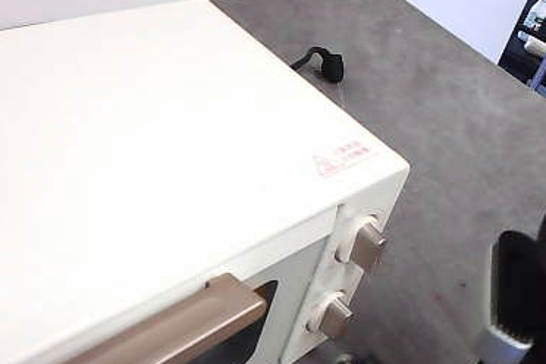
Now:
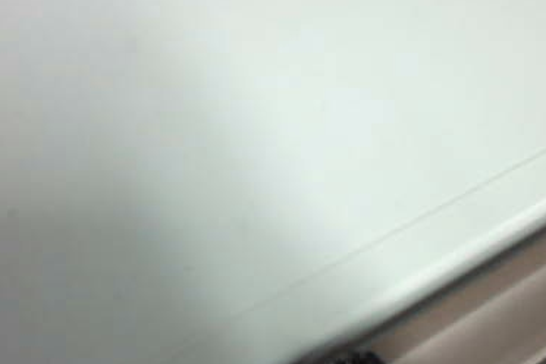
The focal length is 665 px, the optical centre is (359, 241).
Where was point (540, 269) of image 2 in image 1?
[170, 319]
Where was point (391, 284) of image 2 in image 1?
[71, 327]
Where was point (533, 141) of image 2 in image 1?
[163, 254]
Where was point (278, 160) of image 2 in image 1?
[8, 274]
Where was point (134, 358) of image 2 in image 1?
out of view
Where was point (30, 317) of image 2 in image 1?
out of view
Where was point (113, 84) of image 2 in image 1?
out of view
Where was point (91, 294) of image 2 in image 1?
out of view
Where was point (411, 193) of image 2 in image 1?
[87, 283]
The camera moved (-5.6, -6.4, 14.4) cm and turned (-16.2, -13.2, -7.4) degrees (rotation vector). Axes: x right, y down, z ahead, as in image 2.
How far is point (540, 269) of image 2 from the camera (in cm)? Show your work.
Match in image 1: (170, 319)
Lens distortion: small
Without the rotation = (170, 319) rotated by (16.2, 13.2, 7.4) degrees = (331, 115)
Shift in x = 331 - 540 = -209 px
Pixels from centre = 331 - 359 = -28 px
Depth = (focal length · move right - pixels from centre · move ahead) / shift = (665 · (-5.6) - (-28) · 14.4) / (-209) = (-3724 - (-403.2)) / (-209) = -3320.8 / (-209) = 15.9 cm
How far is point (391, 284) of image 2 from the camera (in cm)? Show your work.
Match in image 1: (71, 327)
Lens distortion: small
Without the rotation = (71, 327) rotated by (16.2, 13.2, 7.4) degrees = (241, 112)
Shift in y = 112 - 284 = -172 px
Pixels from centre = 112 - 241 = -129 px
Depth = (focal length · move down - pixels from centre · move ahead) / shift = (665 · (-6.4) - (-129) · 14.4) / (-172) = (-4256 - (-1857.6)) / (-172) = -2398.4 / (-172) = 13.9 cm
